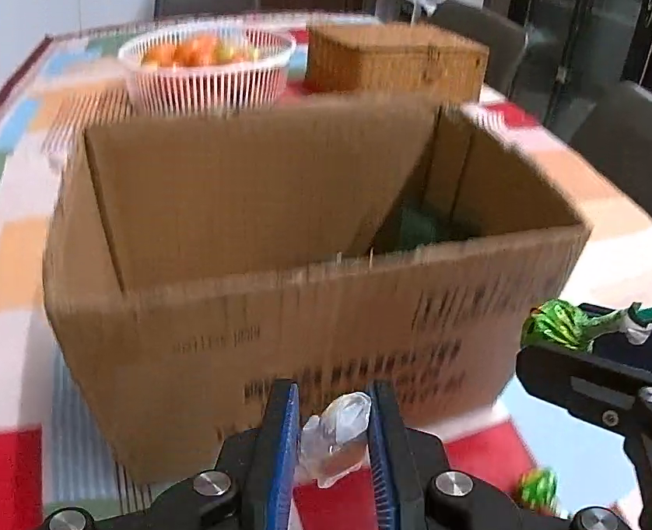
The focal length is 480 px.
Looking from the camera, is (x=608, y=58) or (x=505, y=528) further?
(x=608, y=58)

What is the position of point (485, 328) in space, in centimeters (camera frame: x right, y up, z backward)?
(7.4, -2.9, -21.4)

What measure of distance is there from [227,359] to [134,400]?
43 millimetres

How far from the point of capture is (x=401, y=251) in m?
0.305

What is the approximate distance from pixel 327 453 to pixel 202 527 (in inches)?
1.84

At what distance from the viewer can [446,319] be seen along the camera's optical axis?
19.8cm

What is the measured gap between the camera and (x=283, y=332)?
0.171 m

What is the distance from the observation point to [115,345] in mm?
152

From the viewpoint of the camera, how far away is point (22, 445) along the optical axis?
0.242 meters

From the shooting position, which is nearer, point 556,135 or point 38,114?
point 38,114

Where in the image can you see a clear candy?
(337,433)

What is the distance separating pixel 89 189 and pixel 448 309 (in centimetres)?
19.9

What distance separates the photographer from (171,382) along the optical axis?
173 mm

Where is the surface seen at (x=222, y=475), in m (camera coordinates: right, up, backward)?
(-0.019, -0.039, -0.081)

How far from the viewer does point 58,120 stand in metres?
0.583

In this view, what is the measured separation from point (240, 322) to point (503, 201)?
0.577 ft

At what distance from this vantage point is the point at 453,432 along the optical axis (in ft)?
0.918

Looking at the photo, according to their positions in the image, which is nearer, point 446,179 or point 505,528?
point 505,528
